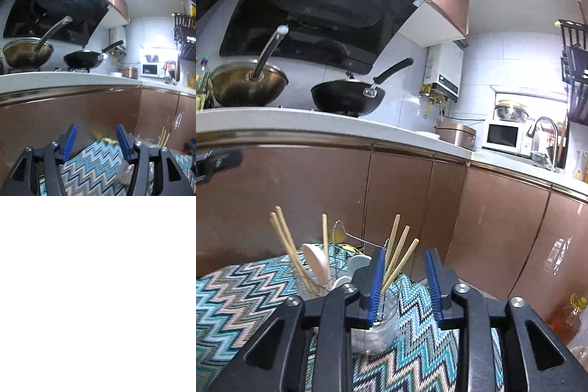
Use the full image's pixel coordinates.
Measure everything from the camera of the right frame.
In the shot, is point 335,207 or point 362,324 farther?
point 335,207

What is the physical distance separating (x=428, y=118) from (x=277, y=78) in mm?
1234

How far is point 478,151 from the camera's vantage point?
139.2 centimetres

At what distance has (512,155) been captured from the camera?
1.17 m

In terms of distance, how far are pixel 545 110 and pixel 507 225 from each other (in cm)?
105.2

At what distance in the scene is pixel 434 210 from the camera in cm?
81.7

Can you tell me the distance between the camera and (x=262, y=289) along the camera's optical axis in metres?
0.27

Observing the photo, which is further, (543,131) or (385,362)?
(543,131)

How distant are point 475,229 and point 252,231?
3.152ft

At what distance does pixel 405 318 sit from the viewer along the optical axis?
28.0 cm

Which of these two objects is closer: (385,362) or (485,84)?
(385,362)

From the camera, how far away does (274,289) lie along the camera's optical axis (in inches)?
10.97

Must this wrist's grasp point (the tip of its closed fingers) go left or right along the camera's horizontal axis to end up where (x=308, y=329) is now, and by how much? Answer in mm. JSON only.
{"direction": "left", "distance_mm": 50}

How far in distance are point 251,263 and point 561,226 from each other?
1101mm

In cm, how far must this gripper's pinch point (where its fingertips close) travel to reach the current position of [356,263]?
10.8

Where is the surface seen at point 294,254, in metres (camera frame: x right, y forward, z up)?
(-0.126, 0.206, -0.071)

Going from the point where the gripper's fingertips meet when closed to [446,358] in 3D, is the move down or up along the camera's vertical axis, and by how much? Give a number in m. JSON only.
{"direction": "down", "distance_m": 0.205}

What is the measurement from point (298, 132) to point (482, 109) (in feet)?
4.89

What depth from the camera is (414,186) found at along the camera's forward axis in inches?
26.70

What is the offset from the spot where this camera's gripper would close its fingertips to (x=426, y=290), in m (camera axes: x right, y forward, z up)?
(0.062, 0.233, -0.160)

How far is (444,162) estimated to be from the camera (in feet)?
2.52

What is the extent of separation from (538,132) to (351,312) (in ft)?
4.82

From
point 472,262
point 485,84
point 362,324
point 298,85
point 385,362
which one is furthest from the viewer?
point 485,84

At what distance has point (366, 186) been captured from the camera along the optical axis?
53.9 cm

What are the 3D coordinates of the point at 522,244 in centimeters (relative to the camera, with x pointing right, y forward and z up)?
(61.9, 70.0, -22.7)

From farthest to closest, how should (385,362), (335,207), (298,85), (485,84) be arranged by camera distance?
(485,84) → (298,85) → (335,207) → (385,362)

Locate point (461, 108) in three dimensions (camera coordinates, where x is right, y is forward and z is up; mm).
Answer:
(605, 1457, 790)
